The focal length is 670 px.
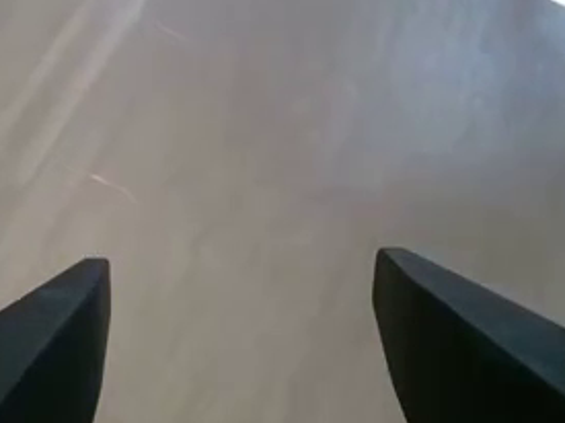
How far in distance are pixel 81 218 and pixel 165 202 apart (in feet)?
0.118

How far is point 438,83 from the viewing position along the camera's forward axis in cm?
37.2

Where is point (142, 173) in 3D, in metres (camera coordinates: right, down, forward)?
(-0.059, -0.016, 0.273)

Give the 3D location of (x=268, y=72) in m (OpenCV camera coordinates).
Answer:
(-0.008, -0.069, 0.331)

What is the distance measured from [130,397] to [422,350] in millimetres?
156

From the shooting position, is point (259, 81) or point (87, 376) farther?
point (259, 81)

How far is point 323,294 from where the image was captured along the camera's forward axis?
0.275 meters

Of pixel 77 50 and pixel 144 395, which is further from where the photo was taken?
pixel 77 50

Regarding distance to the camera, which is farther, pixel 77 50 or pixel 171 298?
pixel 77 50

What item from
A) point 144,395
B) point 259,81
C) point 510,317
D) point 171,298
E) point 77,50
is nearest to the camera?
point 510,317

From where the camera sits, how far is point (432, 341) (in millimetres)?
91

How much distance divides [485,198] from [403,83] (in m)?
0.073

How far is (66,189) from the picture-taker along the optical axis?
25.6cm

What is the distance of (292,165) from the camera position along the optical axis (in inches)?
11.99

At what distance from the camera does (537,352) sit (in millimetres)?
75

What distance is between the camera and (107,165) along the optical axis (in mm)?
269

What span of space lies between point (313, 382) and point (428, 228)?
9.7cm

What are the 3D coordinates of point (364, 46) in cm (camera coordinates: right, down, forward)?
(4.3, -8.9, 36.7)

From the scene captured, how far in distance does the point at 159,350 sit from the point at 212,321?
0.078 ft

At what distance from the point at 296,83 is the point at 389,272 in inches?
9.45

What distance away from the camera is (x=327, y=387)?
255 mm

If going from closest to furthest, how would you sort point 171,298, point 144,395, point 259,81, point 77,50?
point 144,395 < point 171,298 < point 77,50 < point 259,81

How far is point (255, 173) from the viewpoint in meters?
0.295
